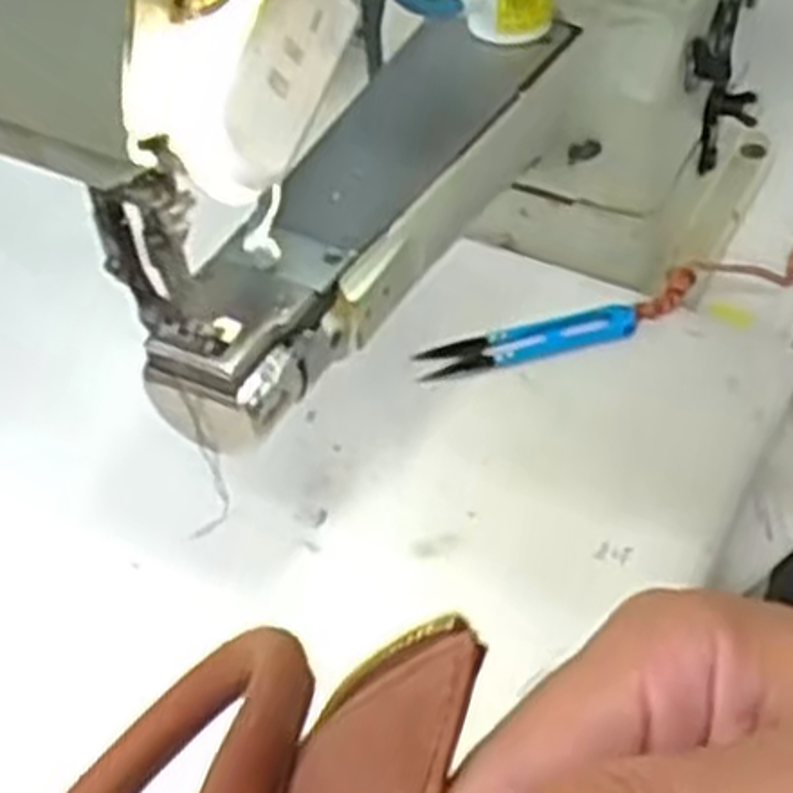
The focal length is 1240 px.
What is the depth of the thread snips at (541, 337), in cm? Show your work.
Edge pixels: (421, 370), (640, 314)
Physical size ≈ 10.5 cm
Size in the image = √((640 − 421)² + (370 − 314)²) = 226 px
Distance from the camera = focal length × physical size ÷ size in the image = 1240 × 10.5 ÷ 226 = 57.6 cm
